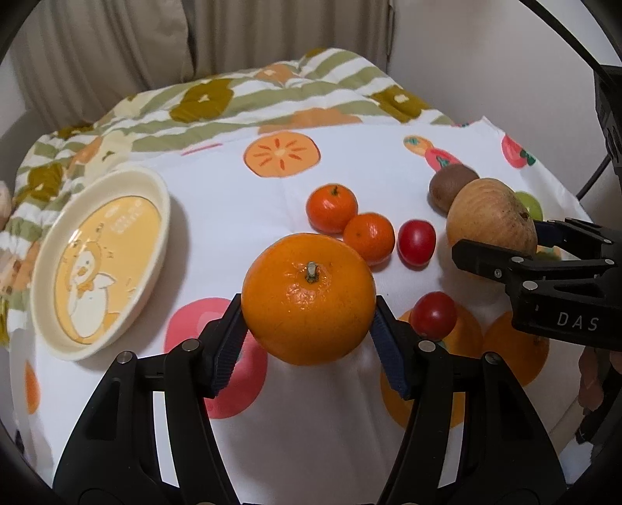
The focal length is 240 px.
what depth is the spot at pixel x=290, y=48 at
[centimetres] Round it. ~95 centimetres.
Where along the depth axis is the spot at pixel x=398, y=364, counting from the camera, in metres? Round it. ~0.07 metres.
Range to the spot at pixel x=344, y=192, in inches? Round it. ~7 inches.
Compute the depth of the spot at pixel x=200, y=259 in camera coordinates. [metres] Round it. ~0.17 metres.
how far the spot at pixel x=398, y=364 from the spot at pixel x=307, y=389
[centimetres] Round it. ~8 centimetres.
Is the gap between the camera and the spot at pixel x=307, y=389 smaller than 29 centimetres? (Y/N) Y.
